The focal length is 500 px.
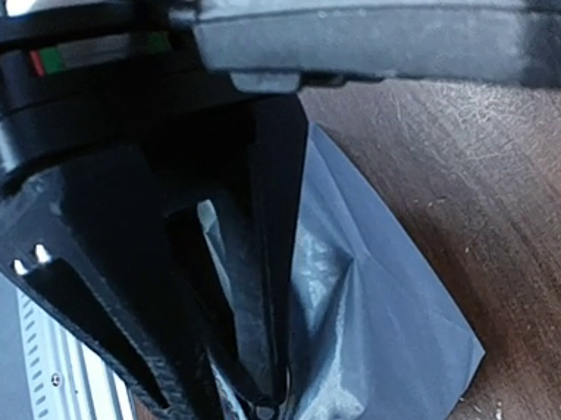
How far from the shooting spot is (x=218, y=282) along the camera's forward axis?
14.0cm

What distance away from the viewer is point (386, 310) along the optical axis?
154 millimetres

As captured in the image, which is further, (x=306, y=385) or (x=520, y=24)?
(x=306, y=385)

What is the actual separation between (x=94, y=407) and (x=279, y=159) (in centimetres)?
27.3

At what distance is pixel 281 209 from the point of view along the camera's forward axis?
0.115m

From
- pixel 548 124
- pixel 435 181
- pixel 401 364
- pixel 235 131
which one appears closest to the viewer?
pixel 235 131

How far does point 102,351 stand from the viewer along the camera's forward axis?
11.5 centimetres

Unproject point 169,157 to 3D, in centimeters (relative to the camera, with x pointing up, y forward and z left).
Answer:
(1.2, 10.8, 2.4)

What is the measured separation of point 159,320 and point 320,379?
0.047 metres

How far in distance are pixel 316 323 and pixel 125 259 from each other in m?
0.063

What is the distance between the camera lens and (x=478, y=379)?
0.179 meters

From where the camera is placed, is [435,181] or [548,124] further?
[435,181]

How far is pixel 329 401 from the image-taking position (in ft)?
0.361

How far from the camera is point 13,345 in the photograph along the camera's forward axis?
0.392m

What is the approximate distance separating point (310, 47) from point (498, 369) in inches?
6.70

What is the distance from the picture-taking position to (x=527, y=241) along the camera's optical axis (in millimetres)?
183

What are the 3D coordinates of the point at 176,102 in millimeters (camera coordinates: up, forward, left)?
(21, 93, 20)

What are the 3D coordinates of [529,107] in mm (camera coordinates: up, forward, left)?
(45, 195, -107)

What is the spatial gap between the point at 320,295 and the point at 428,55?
97mm

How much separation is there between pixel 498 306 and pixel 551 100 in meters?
0.090

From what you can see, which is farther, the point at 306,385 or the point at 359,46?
the point at 306,385

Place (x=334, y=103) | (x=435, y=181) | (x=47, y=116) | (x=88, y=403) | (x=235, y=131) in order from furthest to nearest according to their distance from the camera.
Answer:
1. (x=88, y=403)
2. (x=334, y=103)
3. (x=435, y=181)
4. (x=235, y=131)
5. (x=47, y=116)

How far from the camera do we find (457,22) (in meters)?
0.038
